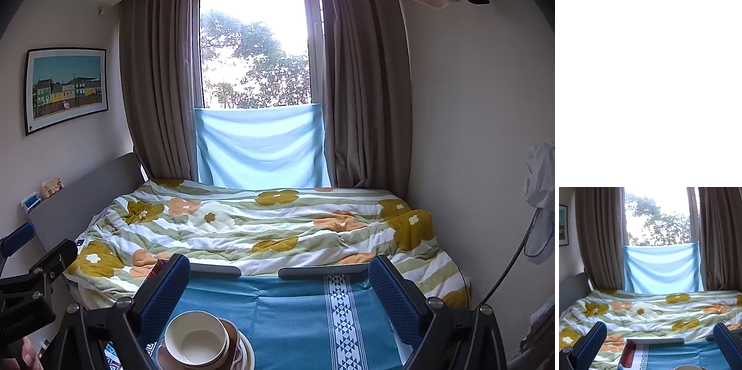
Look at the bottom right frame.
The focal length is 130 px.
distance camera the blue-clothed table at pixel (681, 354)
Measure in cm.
42.1 cm

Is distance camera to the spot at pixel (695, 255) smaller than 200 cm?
yes

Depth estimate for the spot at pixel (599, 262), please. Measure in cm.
149.5 cm

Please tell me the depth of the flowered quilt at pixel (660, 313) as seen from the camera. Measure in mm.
1044 mm

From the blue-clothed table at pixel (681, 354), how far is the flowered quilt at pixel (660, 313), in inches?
24.6 in

